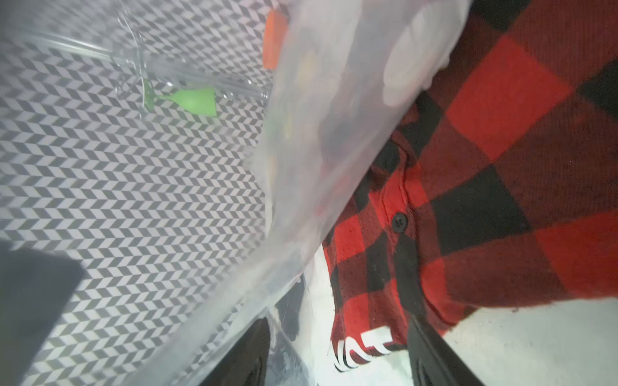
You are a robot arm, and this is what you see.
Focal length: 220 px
i need the depth for the surface at (343, 314)
Tell me briefly.
Answer:
It's 215 millimeters away.
i need the depth for the folded shirt located at (501, 168)
Tell me briefly.
Answer:
It's 116 millimeters away.
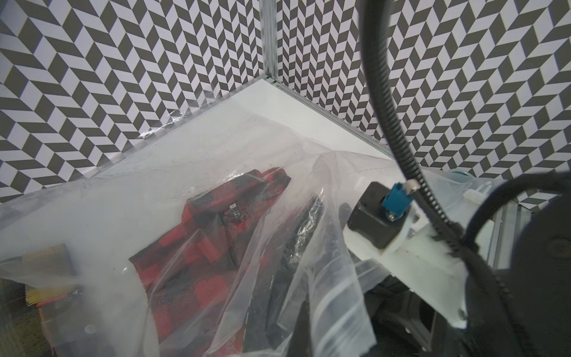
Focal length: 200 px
i need the depth for the vacuum bag located at (130, 191)
Tell me briefly.
Answer:
It's 387 millimeters away.
i need the depth for the surface at (120, 335)
Tell me briefly.
Answer:
It's 267 millimeters away.
